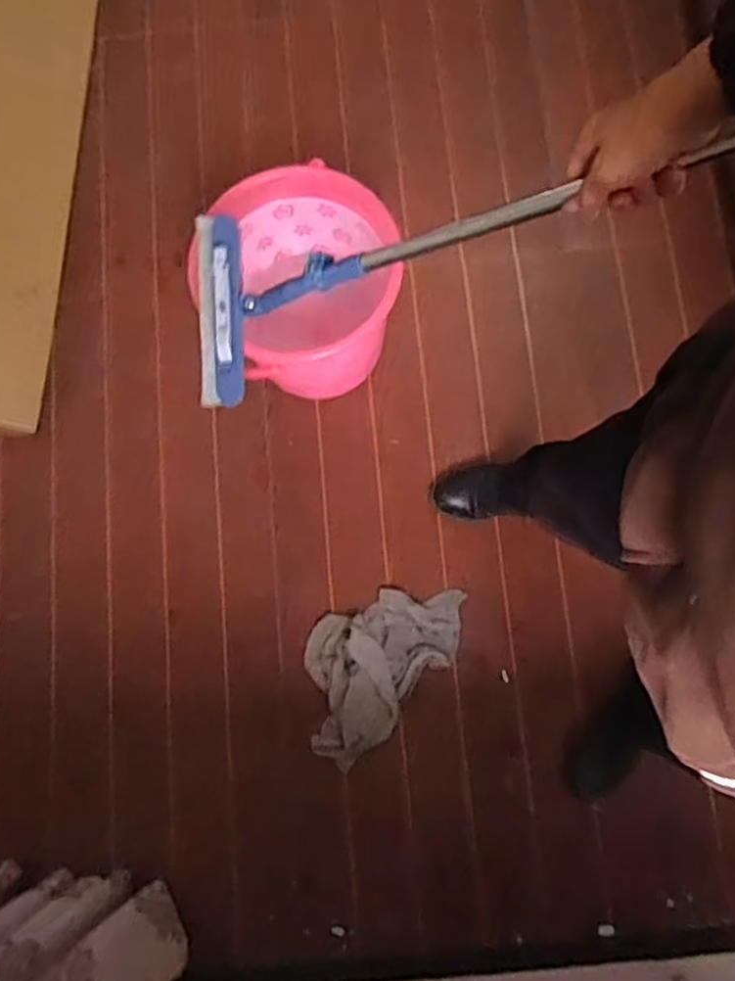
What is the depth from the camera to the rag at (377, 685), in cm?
122.3
